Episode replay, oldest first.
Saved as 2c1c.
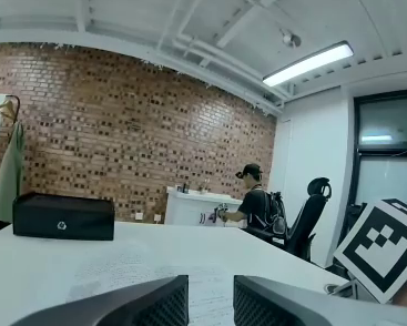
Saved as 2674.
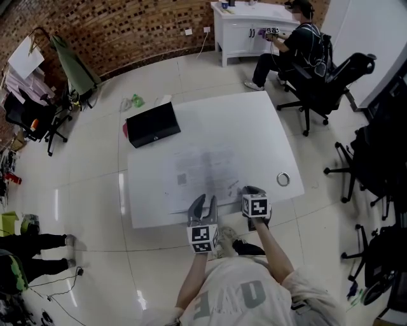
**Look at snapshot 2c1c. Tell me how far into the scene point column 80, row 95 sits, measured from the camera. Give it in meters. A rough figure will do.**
1.8

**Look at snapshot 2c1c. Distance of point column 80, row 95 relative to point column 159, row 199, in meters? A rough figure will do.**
1.6

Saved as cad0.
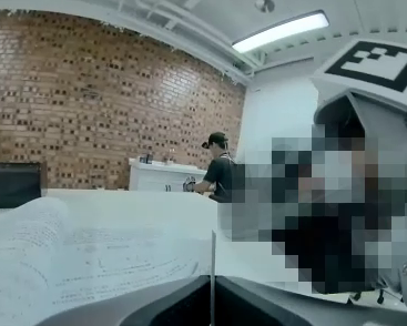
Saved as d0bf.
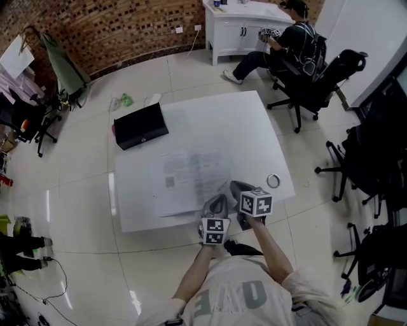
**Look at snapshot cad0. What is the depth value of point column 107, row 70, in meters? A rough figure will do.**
1.8

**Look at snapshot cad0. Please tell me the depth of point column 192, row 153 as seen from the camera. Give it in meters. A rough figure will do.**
2.5

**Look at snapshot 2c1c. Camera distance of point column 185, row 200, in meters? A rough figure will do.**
1.8

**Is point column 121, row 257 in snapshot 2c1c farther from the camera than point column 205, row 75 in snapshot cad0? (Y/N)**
N

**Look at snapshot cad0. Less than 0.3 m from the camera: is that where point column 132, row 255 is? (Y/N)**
Y

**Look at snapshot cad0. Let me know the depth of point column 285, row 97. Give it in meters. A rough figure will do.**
2.4

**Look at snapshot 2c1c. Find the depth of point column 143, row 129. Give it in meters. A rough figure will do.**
2.1

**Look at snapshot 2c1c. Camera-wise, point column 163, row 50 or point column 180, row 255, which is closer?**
point column 180, row 255

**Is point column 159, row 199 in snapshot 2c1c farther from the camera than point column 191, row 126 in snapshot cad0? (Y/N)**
N

